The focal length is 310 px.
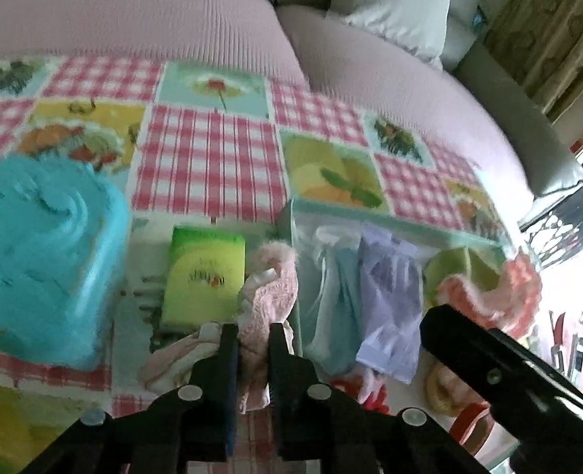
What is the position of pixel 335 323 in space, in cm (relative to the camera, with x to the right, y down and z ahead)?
(2.9, 5.4, 19.1)

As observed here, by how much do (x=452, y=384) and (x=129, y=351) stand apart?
0.229 metres

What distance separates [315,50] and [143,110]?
0.420 meters

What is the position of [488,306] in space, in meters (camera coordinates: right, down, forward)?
(0.166, 0.054, 0.216)

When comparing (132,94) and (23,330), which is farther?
(132,94)

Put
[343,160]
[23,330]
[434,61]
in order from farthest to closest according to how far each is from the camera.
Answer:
[434,61] > [343,160] > [23,330]

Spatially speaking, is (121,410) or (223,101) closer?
(121,410)

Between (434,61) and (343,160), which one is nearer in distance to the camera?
(343,160)

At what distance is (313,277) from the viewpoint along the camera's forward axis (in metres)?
0.201

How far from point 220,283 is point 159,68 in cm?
26.1

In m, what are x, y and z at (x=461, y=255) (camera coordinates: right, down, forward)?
(0.167, 0.015, 0.272)

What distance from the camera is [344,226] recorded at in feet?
0.824

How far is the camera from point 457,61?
92.8 cm

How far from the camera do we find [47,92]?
211mm

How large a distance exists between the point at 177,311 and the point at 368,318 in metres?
0.109

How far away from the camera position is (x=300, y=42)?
1.836ft

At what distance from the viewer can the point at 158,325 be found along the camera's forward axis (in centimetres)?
16.8

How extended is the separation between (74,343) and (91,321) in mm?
13

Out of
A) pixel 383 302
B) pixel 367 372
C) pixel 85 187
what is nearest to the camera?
pixel 85 187

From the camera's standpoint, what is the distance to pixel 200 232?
0.609ft

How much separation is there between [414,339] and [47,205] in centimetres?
21.3

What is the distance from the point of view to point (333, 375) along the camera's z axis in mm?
180

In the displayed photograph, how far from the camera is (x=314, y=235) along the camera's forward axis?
0.796 feet
